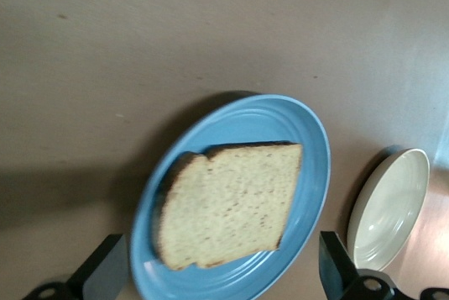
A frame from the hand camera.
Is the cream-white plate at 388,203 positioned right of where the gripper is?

yes

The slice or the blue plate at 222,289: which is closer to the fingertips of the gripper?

the slice

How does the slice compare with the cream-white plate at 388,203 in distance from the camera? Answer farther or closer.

closer

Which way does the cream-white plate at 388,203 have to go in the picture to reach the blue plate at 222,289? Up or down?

down

